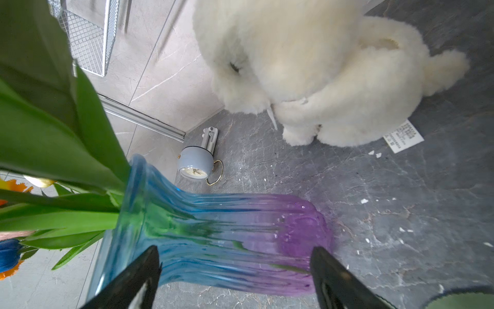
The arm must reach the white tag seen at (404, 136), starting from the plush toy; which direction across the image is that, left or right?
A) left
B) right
B
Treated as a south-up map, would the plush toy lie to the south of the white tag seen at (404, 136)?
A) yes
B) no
A
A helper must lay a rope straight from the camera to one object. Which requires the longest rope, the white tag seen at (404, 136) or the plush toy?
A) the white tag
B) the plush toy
A
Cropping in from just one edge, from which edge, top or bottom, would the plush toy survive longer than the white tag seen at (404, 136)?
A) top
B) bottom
B
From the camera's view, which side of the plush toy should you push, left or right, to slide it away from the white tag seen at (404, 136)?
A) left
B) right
B
